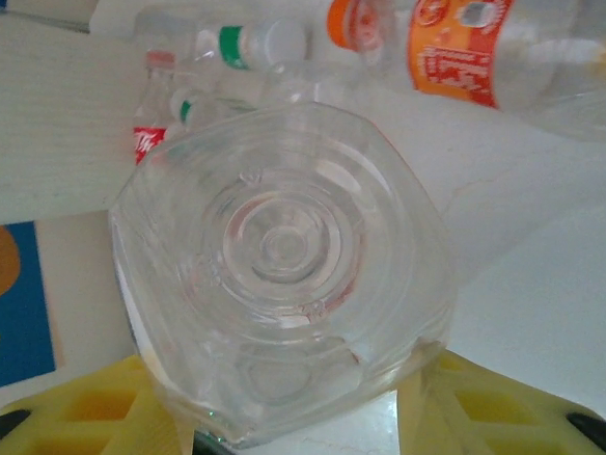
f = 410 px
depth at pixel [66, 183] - 0.452 meters
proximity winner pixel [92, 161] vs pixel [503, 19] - pixel [503, 19]
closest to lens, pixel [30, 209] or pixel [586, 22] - pixel [586, 22]
